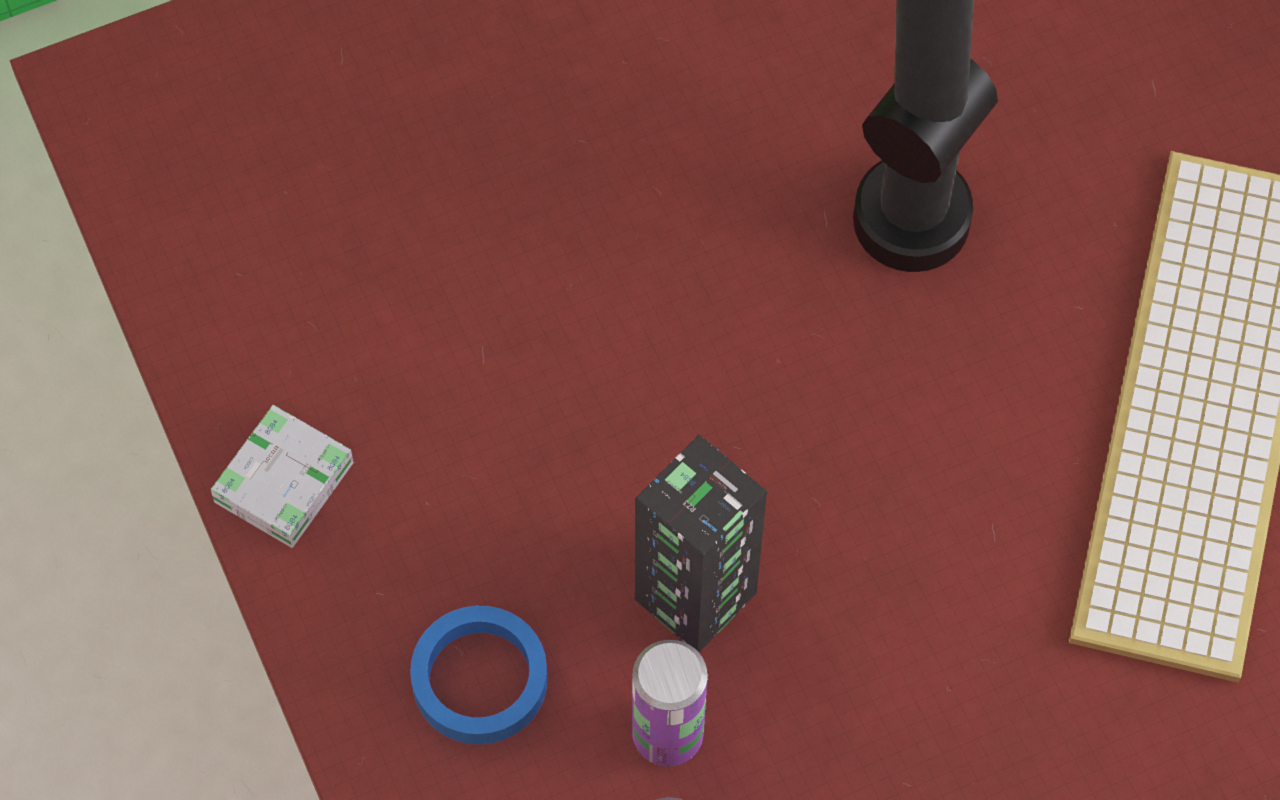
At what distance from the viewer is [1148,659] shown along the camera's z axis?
92.59 inches

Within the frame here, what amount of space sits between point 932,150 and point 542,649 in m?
0.472

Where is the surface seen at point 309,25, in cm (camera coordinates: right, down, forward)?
(-27.4, -31.1, 259.2)

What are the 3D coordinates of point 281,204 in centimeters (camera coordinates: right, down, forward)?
(-28.9, -15.8, 252.1)

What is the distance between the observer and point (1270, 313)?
2466mm

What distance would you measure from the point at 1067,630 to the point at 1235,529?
0.152 meters

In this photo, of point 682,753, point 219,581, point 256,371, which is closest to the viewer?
point 682,753

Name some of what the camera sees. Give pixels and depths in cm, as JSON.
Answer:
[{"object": "can", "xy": [668, 702], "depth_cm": 220.1}]

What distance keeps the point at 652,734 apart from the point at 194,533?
1.098m

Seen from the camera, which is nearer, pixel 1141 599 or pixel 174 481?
pixel 1141 599

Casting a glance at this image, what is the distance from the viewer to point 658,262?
2.500 metres

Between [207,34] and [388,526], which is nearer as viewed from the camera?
[388,526]

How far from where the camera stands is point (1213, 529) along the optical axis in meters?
2.385

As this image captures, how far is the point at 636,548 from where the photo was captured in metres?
2.280

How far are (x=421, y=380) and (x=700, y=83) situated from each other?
35.0 centimetres

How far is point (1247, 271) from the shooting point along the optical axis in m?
2.479

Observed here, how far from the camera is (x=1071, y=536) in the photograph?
2.401m

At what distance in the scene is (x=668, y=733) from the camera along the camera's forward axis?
7.376 feet
